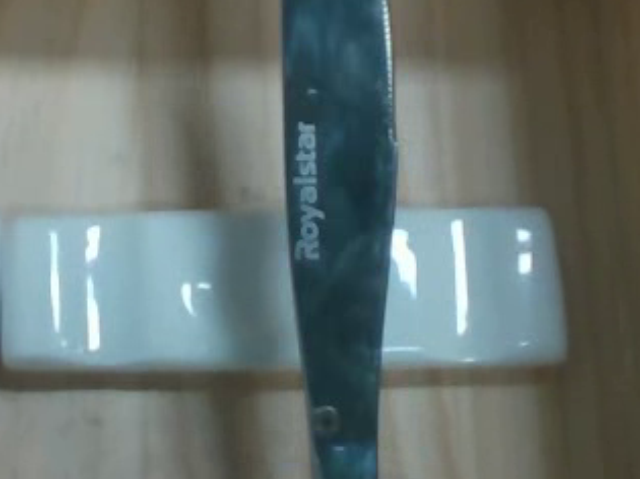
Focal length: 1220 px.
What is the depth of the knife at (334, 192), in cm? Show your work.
Real span ≈ 1.6 cm
Edge pixels: (287, 194), (395, 191)
Span in pixels = √((395 - 287)² + (194 - 191)²) = 108 px
Depth = focal length · real span / span in pixels = 1220 · 1.6 / 108 = 18.1 cm
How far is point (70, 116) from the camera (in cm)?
26.6
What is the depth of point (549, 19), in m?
0.277
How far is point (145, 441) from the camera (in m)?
0.248
